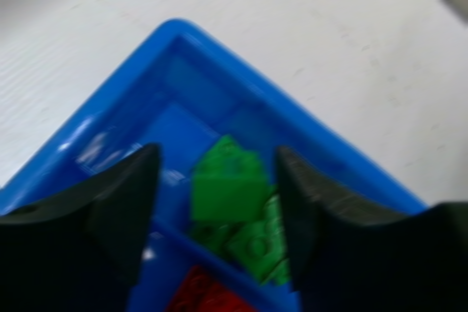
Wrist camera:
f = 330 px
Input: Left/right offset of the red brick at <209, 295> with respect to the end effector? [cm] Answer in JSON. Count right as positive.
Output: {"right_cm": -0.5}
